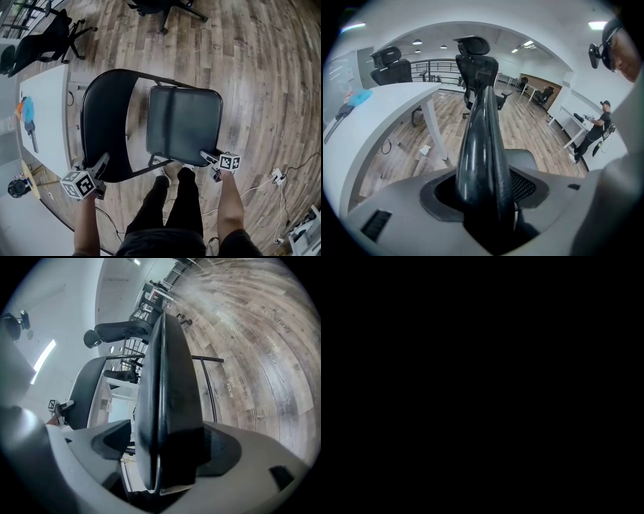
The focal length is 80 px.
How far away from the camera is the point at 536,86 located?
3.922 metres

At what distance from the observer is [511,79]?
533.6 centimetres

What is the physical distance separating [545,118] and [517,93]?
9.409 feet

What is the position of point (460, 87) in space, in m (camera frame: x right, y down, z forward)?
(-0.933, -1.633, 2.665)

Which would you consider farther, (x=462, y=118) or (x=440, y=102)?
(x=440, y=102)

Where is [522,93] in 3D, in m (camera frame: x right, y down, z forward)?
(2.625, -2.463, 4.608)

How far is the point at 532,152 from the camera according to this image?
1157mm

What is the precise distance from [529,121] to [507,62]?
586.1 centimetres

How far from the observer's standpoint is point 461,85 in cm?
262.2

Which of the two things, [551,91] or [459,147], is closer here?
[459,147]

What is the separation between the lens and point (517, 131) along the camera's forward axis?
1.485 m

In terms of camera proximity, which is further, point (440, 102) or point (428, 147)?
point (440, 102)

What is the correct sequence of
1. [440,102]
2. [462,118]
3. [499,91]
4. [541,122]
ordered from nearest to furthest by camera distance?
1. [462,118]
2. [440,102]
3. [541,122]
4. [499,91]

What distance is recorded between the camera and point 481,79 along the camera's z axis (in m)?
0.669

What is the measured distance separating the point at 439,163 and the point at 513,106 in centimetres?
258.4

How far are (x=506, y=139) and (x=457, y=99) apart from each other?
1.702m

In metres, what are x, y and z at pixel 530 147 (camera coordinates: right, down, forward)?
(0.839, 0.344, 1.232)

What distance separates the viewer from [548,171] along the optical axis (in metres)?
0.920

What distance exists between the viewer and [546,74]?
2999mm

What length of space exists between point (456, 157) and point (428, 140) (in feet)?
1.636

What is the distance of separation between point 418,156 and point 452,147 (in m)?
0.456

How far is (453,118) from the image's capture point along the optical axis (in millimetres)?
1367

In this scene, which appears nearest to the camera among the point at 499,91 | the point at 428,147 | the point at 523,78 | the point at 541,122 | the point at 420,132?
the point at 428,147
